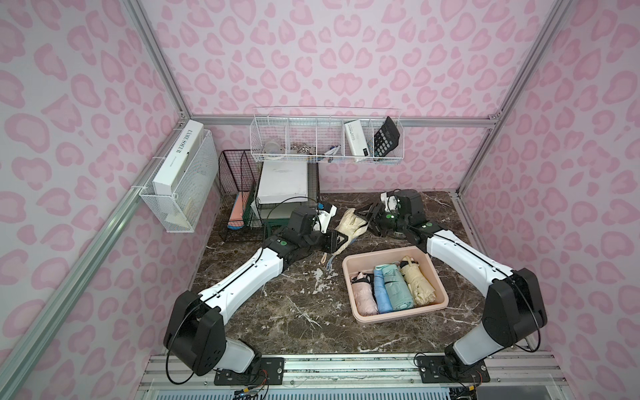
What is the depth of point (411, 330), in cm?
82.5
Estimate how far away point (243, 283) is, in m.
0.490
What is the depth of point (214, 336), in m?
0.420
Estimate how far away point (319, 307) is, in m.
0.877
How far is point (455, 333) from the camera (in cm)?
81.9
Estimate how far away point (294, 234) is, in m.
0.631
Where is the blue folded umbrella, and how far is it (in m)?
(384, 305), 0.793 m
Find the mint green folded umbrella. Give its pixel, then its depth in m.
(399, 296), 0.768 m
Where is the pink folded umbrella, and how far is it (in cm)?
(366, 299), 81.6 cm
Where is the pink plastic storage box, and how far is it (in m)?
(388, 283), 0.821 m
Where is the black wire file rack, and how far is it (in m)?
(247, 210), 1.076 m
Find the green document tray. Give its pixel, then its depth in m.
(282, 212), 0.626 m
